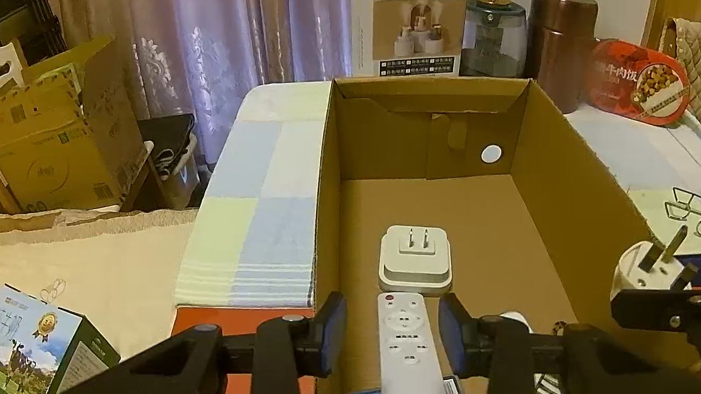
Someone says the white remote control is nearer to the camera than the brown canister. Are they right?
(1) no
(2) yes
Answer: 2
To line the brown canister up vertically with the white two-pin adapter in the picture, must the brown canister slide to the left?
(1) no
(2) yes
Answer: 2
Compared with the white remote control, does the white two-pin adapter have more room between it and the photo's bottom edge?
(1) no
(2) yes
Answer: 2
